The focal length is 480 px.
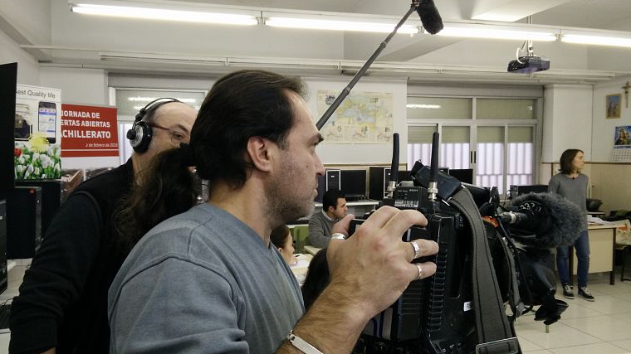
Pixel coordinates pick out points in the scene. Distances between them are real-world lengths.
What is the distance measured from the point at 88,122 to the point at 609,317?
5808 millimetres

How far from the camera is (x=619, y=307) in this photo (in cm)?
539

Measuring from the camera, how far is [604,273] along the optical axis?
22.8 feet

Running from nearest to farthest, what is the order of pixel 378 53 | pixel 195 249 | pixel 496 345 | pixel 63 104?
1. pixel 195 249
2. pixel 496 345
3. pixel 378 53
4. pixel 63 104

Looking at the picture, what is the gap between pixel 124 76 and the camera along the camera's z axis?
6.85m

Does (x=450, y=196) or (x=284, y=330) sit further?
(x=450, y=196)

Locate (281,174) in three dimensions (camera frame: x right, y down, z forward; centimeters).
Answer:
(-6, 0, 87)

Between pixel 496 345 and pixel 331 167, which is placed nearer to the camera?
pixel 496 345

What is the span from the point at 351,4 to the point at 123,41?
3179 millimetres

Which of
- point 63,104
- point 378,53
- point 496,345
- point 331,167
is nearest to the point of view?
point 496,345

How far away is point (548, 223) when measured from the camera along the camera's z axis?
1402 mm

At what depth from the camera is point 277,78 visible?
916mm

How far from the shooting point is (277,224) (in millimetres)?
894

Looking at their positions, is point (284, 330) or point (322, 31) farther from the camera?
point (322, 31)

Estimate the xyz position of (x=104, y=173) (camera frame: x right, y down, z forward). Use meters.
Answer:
(-0.64, -0.01, 1.46)

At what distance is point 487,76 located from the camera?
763 centimetres

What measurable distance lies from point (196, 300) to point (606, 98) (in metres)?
9.18

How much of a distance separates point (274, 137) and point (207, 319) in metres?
0.35

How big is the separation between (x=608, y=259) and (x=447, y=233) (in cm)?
652

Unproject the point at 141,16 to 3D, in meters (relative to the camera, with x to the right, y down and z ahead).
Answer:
(-1.31, -1.22, 3.62)

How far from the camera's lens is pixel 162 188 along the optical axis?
1.07 meters

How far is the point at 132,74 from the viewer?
22.4 ft

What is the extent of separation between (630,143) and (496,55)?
2495mm
